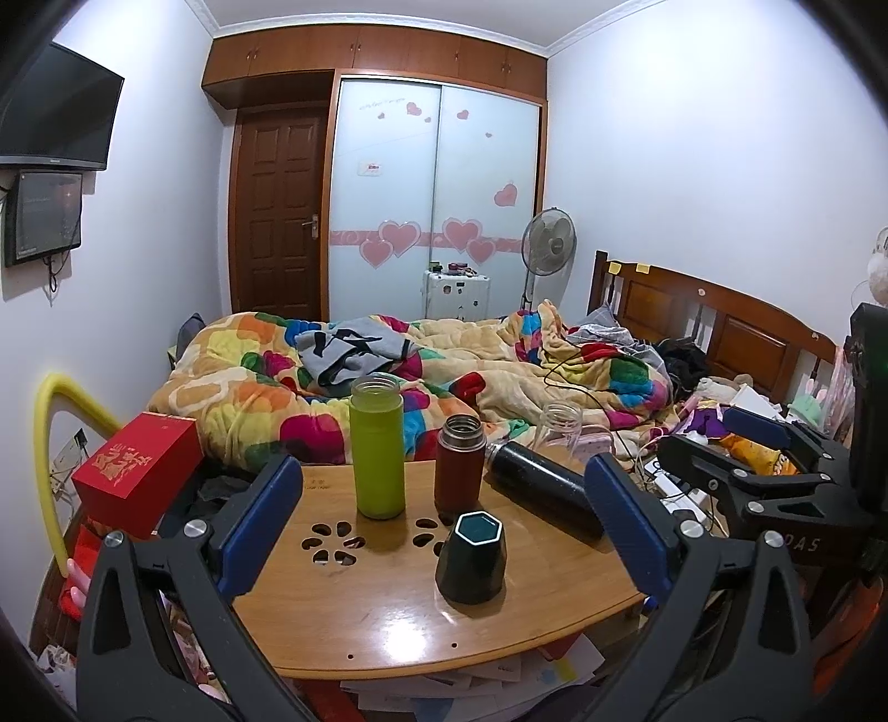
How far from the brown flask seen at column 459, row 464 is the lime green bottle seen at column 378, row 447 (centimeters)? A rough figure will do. Straight line: 10 centimeters.
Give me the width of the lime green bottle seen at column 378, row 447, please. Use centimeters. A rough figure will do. Around 6 centimeters, I'd say.
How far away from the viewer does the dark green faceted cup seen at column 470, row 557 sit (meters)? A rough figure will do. I'd estimate 0.27 meters.
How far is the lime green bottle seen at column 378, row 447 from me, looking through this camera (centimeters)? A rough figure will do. The camera is 36 centimeters from the lime green bottle seen at column 378, row 447.
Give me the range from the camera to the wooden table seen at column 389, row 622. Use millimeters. I'd say 258 millimeters.
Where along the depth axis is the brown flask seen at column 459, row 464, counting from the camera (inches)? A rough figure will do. Roughly 15 inches.
